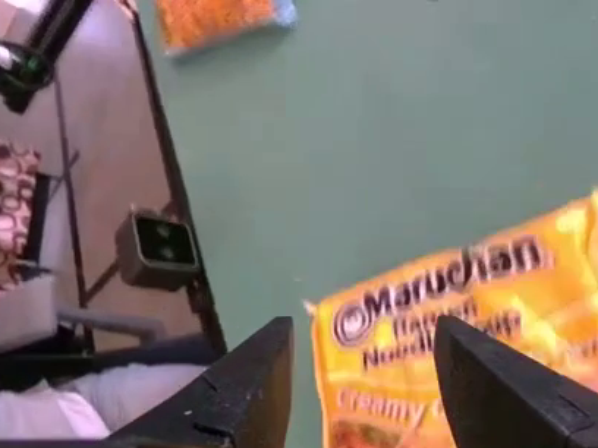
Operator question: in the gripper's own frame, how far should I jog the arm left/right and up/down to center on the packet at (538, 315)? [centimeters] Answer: Right: 7 centimeters / down: 3 centimeters.
